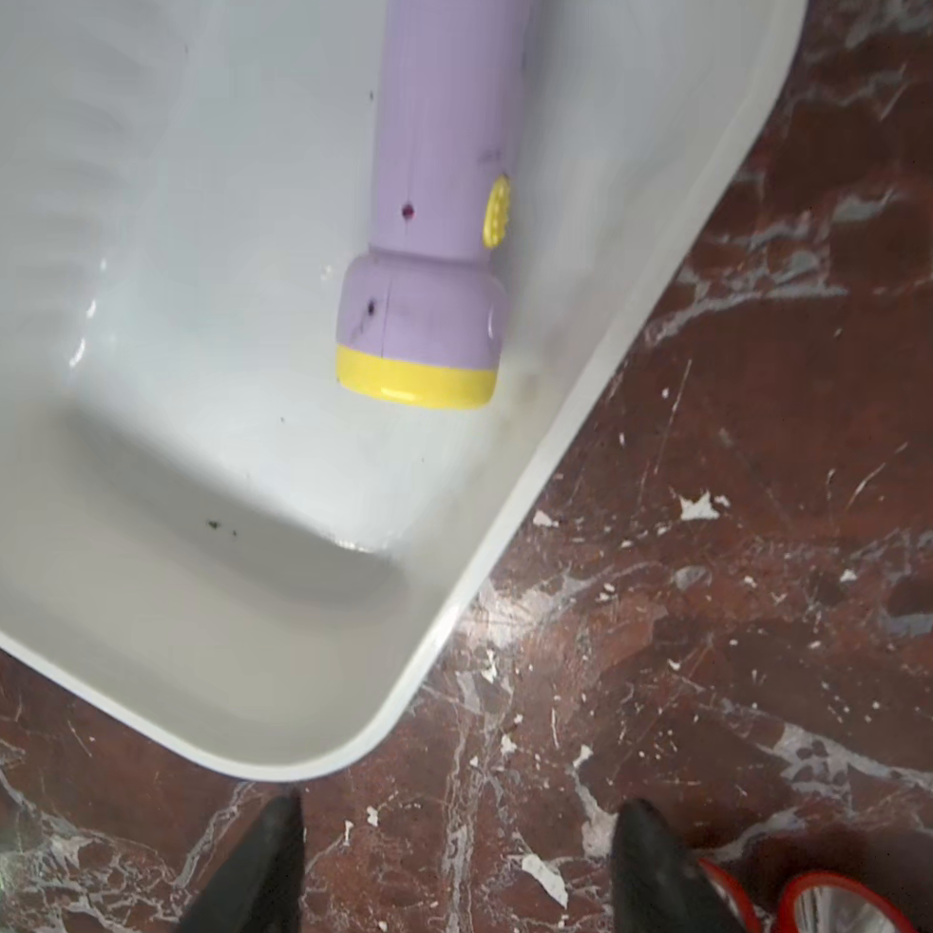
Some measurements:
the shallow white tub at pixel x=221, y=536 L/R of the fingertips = Left.
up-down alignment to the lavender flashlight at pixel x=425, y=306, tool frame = Up by 4.8 centimetres.
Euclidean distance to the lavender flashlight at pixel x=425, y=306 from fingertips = 10.7 centimetres.
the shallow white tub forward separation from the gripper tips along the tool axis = 13.6 centimetres.
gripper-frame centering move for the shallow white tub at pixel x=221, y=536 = Left by 8.5 centimetres, down by 4.2 centimetres.
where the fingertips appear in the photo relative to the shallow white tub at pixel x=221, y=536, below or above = Below.
